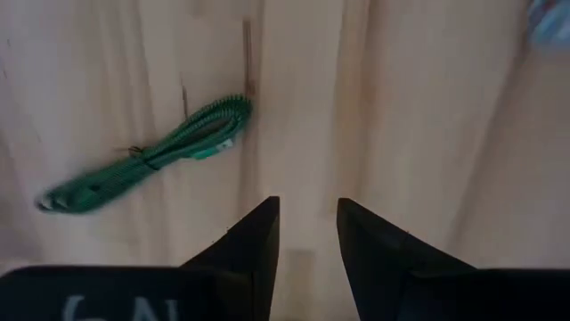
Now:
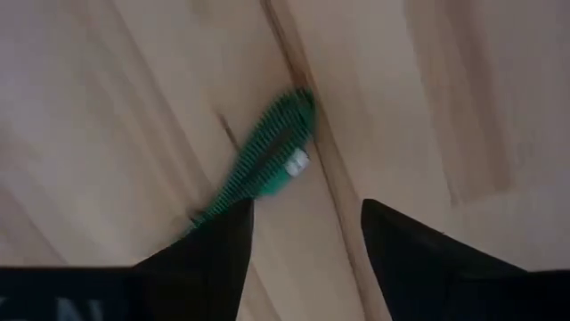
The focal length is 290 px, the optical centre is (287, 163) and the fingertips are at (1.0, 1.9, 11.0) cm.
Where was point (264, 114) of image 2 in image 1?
[216, 102]
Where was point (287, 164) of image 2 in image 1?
[217, 145]
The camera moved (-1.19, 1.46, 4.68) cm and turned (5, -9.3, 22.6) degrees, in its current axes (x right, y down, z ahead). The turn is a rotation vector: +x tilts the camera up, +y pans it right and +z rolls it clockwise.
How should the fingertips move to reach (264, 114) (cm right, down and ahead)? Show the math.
Match in image 1: (216, 102)
Lens distortion: small
With the camera's turn undone = (216, 102) rotated by (-5, 9.3, -22.6) degrees = (251, 150)
Disparity in y = 150 − 114 = 36 px
Pixels from centre = 150 − 163 = -13 px
Depth = (focal length × move down − pixels from centre × move ahead) / disparity = (290 × 1.46 − (-13) × 4.68) / 36 = (423.4 − (-60.84)) / 36 = 484.24 / 36 = 13.5 cm
Right of the camera = (x − centre x) × depth / focal length = (264 − 287) × 13.5 / 290 = -1.1 cm
Down from the camera = (y − centre y) × depth / focal length = (114 − 163) × 13.5 / 290 = -2.3 cm
Offset = (right, down, depth) − fingertips = (-1.1, -2.3, 13.5) − (1.0, 1.9, 11.0) = (-2.1, -4.2, 2.5) cm
Would closing now pinch that exact spot? no
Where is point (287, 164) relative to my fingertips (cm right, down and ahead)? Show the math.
Match in image 1: (217, 145)
Lens distortion: small
With the camera's turn undone = (217, 145) rotated by (-5, 9.3, -22.6) degrees = (268, 188)
Disparity in y = 188 − 164 = 24 px
Pixels from centre = 188 − 163 = 25 px
Depth = (focal length × move down − pixels from centre × move ahead) / disparity = (290 × 1.46 − 25 × 4.68) / 24 = (423.4 − 117) / 24 = 306.4 / 24 = 12.8 cm
Right of the camera = (x − centre x) × depth / focal length = (287 − 287) × 12.8 / 290 = 0.0 cm
Down from the camera = (y − centre y) × depth / focal length = (164 − 163) × 12.8 / 290 = 0.0 cm
Offset = (right, down, depth) − fingertips = (0.0, 0.0, 12.8) − (1.0, 1.9, 11.0) = (-1.0, -1.9, 1.8) cm
Would closing now pinch that exact spot? no
